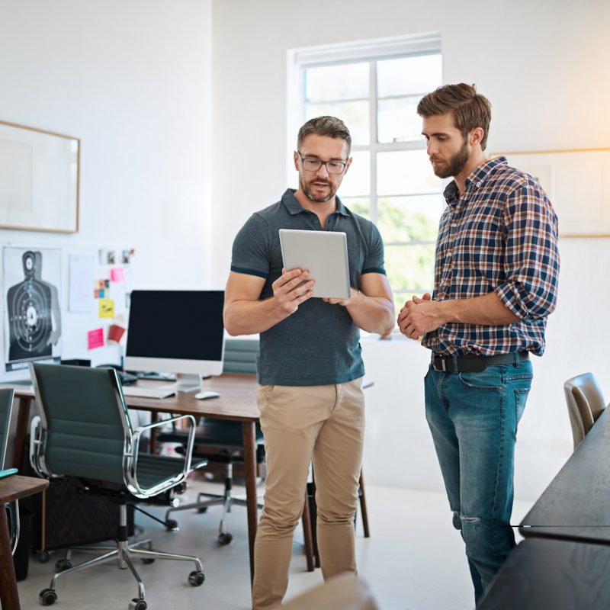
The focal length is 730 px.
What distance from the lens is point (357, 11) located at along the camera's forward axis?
454cm

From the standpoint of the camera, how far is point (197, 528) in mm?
3646

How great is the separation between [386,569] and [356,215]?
1.61m

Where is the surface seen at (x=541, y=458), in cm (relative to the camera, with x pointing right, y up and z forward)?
(133, -86, 413)

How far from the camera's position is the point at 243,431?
280 centimetres

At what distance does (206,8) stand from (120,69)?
1.12 meters

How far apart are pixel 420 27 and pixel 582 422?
3.02 meters

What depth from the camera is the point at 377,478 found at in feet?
14.8

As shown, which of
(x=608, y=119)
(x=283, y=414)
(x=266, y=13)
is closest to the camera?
(x=283, y=414)

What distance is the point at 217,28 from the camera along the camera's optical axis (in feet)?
16.1

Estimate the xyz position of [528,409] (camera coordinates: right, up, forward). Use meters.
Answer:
(1.27, -0.60, 4.17)

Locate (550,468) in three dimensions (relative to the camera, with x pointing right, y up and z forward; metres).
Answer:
(1.38, -0.92, 4.11)

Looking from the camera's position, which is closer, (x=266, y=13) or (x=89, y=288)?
(x=89, y=288)

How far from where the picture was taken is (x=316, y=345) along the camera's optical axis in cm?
219

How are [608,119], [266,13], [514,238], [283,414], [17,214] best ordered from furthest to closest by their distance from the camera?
1. [266,13]
2. [608,119]
3. [17,214]
4. [283,414]
5. [514,238]

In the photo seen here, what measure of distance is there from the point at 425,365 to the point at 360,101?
1759 mm

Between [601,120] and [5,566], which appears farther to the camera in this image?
[601,120]

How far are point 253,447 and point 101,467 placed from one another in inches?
22.4

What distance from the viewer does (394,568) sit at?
10.3ft

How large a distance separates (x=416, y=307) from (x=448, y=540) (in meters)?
1.96

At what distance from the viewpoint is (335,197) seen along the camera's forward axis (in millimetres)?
2336

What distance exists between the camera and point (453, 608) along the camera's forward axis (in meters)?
2.72

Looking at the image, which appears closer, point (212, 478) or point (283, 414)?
point (283, 414)
